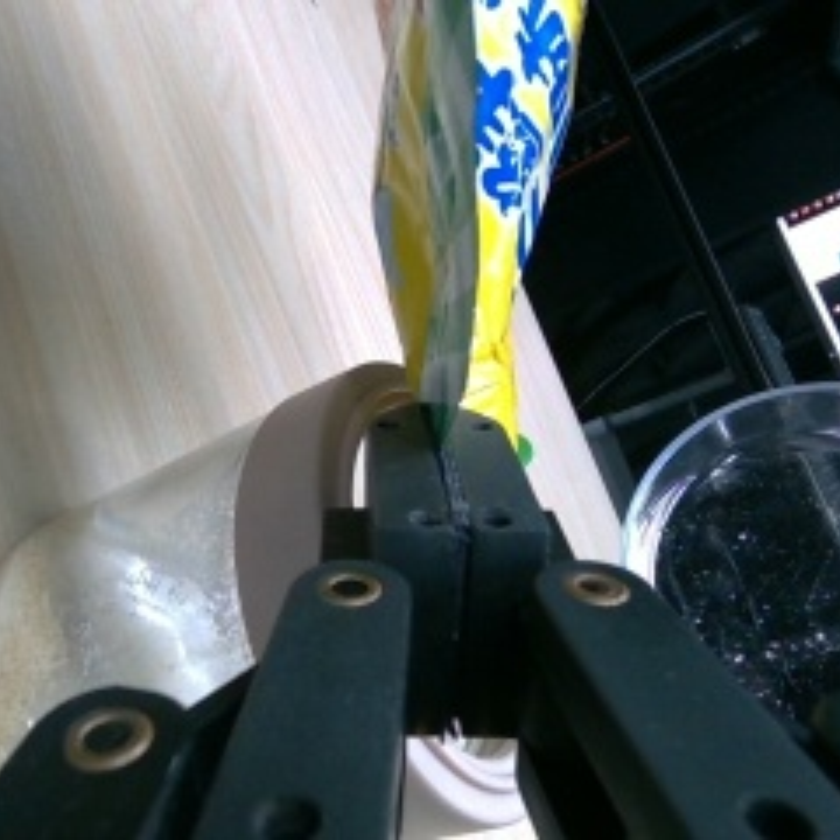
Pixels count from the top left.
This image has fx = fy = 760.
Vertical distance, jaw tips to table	4.2 inches
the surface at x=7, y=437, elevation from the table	0.0 inches
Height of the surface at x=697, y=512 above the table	5.0 inches
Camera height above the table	6.1 inches
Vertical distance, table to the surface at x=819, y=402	6.2 inches
